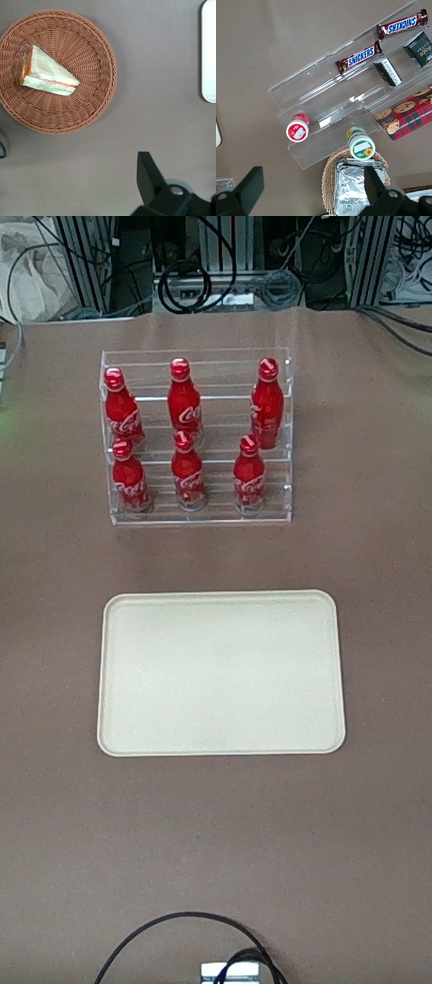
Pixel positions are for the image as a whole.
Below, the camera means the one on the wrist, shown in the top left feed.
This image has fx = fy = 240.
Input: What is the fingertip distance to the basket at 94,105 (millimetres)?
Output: Around 426 mm, I'd say.
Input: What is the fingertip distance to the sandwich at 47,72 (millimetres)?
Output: Around 357 mm, I'd say.
